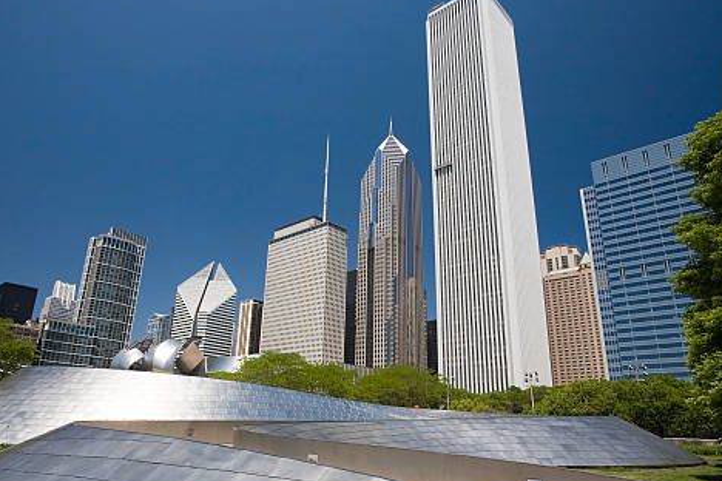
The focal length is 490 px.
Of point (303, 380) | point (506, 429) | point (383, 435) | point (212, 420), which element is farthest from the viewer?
point (303, 380)

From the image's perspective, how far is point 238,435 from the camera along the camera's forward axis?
17.1 meters

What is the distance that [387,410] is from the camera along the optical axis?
107 feet

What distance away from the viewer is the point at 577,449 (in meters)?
22.2

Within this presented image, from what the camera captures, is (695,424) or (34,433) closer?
(34,433)

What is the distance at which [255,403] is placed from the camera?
29.0m

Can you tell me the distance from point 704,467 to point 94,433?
26203mm

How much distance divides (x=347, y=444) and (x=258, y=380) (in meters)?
43.6

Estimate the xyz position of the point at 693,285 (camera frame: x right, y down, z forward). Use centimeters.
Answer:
(1152, 160, 1728)

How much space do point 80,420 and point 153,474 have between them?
64.6 ft

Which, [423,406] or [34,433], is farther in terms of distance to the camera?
[423,406]

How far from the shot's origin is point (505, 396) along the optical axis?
6765 centimetres

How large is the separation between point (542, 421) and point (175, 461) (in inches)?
789

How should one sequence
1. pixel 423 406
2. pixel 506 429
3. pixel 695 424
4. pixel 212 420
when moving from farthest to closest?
pixel 423 406 → pixel 695 424 → pixel 212 420 → pixel 506 429

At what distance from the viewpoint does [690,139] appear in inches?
687

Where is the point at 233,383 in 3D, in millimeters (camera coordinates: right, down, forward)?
(-7775, 8693, 29143)

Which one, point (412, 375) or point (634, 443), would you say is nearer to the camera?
point (634, 443)

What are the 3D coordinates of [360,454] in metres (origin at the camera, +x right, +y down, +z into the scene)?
(-0.05, 6.51, 14.66)

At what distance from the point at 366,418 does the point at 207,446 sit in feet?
79.2

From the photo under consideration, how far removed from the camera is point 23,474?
918 cm

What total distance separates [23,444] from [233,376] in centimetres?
5222

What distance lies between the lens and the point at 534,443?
21.4m

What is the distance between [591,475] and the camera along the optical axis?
10.2 metres
